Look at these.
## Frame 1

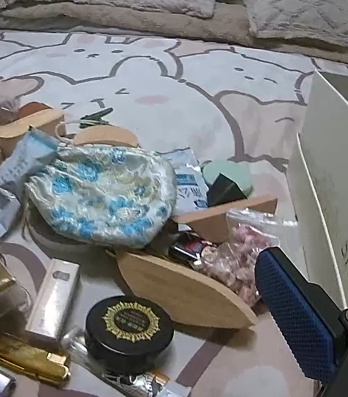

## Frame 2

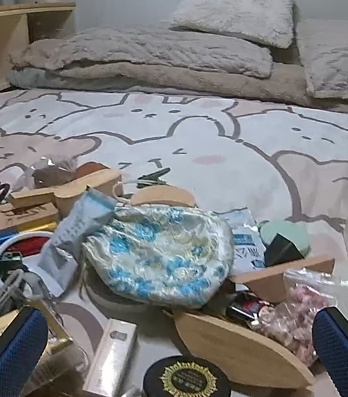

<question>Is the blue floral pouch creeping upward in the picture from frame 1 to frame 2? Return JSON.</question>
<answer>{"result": "no"}</answer>
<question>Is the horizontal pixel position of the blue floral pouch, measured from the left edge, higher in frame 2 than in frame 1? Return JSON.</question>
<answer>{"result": "yes"}</answer>
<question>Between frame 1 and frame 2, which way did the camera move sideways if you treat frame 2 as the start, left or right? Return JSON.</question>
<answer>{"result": "right"}</answer>
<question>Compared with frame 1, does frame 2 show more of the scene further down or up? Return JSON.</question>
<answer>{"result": "up"}</answer>
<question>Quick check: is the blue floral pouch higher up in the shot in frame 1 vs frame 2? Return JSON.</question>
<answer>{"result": "yes"}</answer>
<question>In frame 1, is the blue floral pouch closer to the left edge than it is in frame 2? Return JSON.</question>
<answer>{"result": "yes"}</answer>
